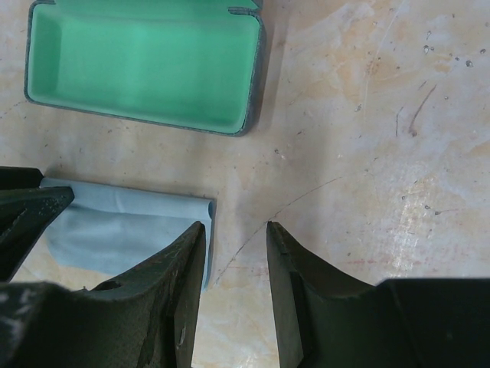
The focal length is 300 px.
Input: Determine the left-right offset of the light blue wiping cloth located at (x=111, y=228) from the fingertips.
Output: Left: 9.1 cm
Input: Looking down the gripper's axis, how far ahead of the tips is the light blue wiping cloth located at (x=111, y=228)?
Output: About 3.4 cm
